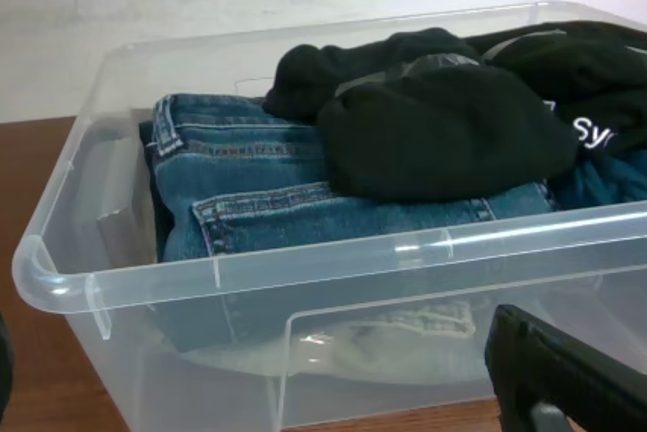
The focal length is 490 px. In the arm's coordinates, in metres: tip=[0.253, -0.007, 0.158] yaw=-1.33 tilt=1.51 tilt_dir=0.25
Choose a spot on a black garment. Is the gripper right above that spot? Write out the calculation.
Black garment: at (438, 135)
Going straight down, the gripper lands: below the image
Offset right in the image ≈ 0.089 m
Offset up in the image ≈ 0.148 m
Image right, in the arm's axes = (cos(yaw), sin(yaw)) = (cos(-1.33), sin(-1.33)) = (0.238, -0.971)
Image up, in the arm's axes = (-sin(yaw), cos(yaw)) = (0.971, 0.238)
Move = offset right · image right + offset up · image up = 0.089 · (0.238, -0.971) + 0.148 · (0.971, 0.238) = (0.165, -0.051) m
Goal = tip + move = (0.253, -0.007) + (0.165, -0.051) = (0.418, -0.058) m
Distance to move = √(0.165² + (-0.051)²) = 0.173 m
Lined up (within 0.02 m)? 0.173 ≥ 0.02, so no
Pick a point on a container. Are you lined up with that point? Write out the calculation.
Container: at (267, 340)
Going straight down, the gripper lands: below the image
Offset right in the image ≈ 0.001 m
Offset up in the image ≈ 0.077 m
Image right, in the arm's axes = (cos(yaw), sin(yaw)) = (cos(-1.33), sin(-1.33)) = (0.238, -0.971)
Image up, in the arm's axes = (-sin(yaw), cos(yaw)) = (0.971, 0.238)
Move = offset right · image right + offset up · image up = 0.001 · (0.238, -0.971) + 0.077 · (0.971, 0.238) = (0.075, 0.017) m
Goal = tip + move = (0.253, -0.007) + (0.075, 0.017) = (0.328, 0.010) m
Distance to move = √(0.075² + 0.017²) = 0.077 m
Lined up (within 0.02 m)? 0.077 ≥ 0.02, so no
